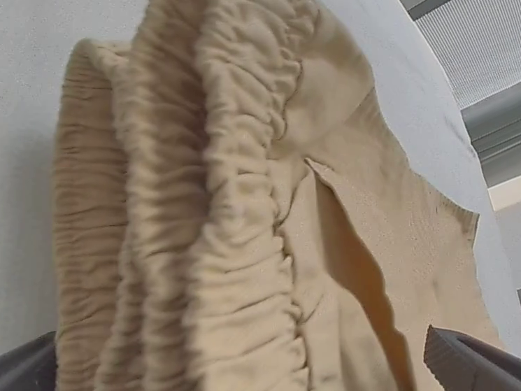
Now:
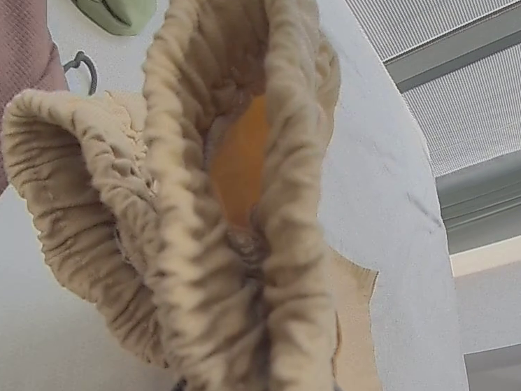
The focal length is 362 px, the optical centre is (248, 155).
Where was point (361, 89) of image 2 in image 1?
[377, 4]
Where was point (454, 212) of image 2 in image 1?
[482, 145]
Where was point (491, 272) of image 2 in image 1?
out of view
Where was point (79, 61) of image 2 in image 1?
out of view
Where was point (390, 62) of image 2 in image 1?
out of view
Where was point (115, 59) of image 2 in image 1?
out of view
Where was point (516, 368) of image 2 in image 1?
out of view
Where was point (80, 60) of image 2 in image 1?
out of view
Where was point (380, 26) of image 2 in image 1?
out of view
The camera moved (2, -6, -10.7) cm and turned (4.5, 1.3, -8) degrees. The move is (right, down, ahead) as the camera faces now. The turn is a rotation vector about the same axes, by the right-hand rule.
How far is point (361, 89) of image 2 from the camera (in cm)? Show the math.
Same point in image 1: (377, 4)
Lens distortion: too large to triangulate
Depth by eye ≈ 80.5 cm
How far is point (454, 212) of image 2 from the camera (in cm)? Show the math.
Same point in image 1: (482, 145)
Lens distortion: too large to triangulate
Depth by eye ≈ 189.7 cm
